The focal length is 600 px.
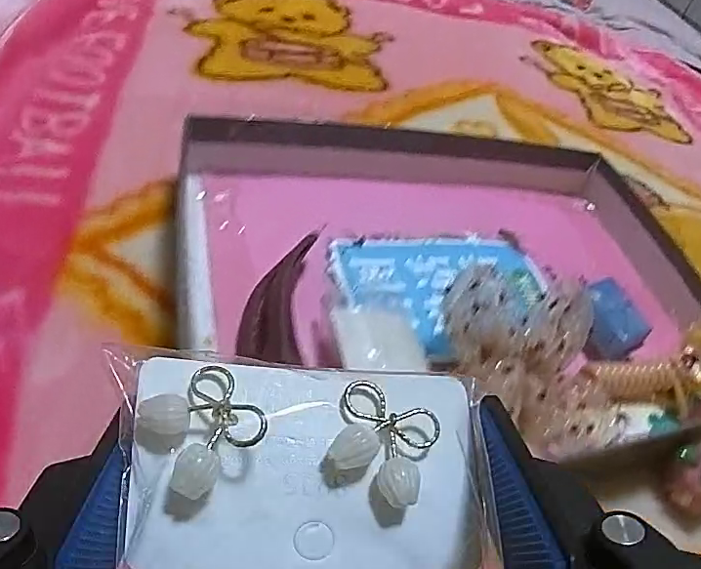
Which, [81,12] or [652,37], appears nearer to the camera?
[81,12]

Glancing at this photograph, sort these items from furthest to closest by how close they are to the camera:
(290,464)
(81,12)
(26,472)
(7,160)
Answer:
(81,12), (7,160), (26,472), (290,464)

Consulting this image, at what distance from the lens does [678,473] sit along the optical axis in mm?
251

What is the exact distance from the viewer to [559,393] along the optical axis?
25.9 centimetres

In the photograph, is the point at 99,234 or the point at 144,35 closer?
the point at 99,234

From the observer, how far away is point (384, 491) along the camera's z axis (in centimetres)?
10.1

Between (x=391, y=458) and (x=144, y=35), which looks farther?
(x=144, y=35)

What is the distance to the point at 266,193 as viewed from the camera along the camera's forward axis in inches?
13.68

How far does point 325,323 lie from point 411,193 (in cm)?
13.3

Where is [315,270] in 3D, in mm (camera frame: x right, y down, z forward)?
(-18, -7, 311)

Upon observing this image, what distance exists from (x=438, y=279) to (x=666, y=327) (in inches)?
6.32

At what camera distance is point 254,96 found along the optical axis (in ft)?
1.390

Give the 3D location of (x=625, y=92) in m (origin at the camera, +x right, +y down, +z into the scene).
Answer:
(0.336, -0.228, 0.649)

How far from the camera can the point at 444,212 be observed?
37.6 cm

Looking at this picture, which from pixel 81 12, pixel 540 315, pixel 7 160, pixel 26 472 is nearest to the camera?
pixel 26 472

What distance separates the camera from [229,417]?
10.2 centimetres

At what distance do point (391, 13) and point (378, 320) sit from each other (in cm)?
46.8

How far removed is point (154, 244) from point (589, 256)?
0.902ft

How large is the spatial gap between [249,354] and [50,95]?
0.260 meters

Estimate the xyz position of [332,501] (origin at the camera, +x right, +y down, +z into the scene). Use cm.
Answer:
(-0.3, 3.7, 9.9)

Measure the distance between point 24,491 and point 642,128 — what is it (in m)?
0.633

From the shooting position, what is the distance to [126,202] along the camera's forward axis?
31.5 centimetres

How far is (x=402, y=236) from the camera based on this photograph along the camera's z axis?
34.6 centimetres
